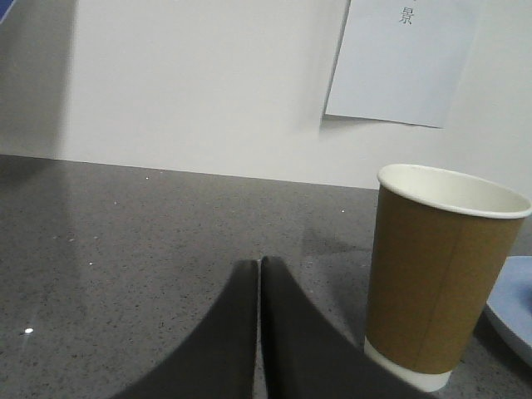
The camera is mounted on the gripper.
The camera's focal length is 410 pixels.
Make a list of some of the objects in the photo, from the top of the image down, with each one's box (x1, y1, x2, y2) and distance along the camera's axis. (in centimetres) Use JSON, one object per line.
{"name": "white paper sheet", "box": [326, 0, 484, 127], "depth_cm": 62.0}
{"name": "brown paper cup", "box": [365, 165, 532, 392], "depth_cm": 22.7}
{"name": "light blue plate", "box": [485, 256, 532, 367], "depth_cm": 35.2}

